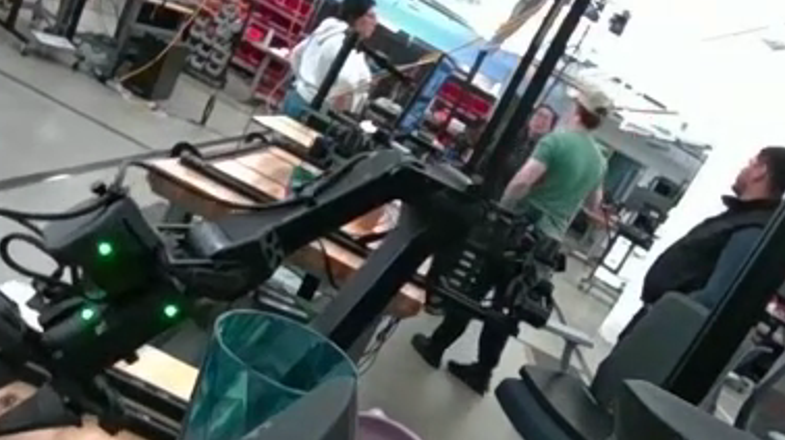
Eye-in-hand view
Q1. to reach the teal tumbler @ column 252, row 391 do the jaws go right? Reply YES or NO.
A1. NO

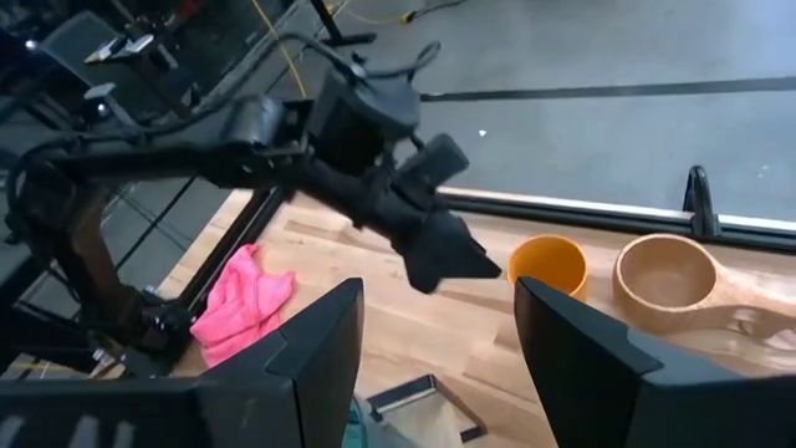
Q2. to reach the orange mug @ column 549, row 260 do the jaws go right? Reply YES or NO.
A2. YES

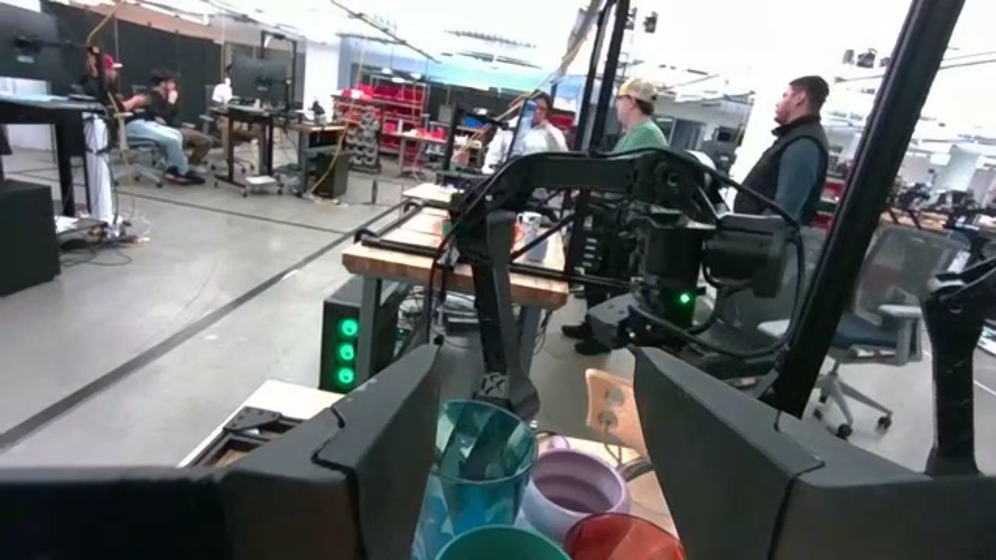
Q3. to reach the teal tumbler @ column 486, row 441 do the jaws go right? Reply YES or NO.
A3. NO

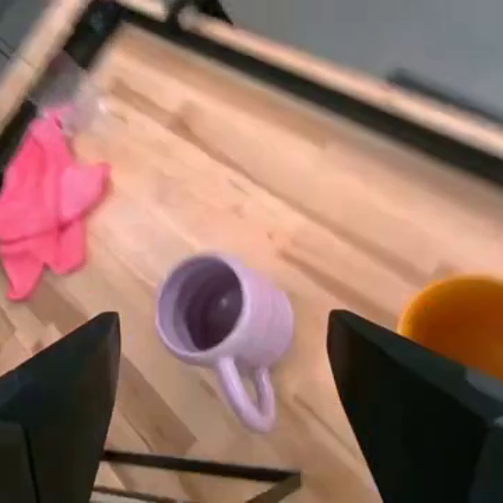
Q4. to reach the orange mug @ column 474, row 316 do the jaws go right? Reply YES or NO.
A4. YES

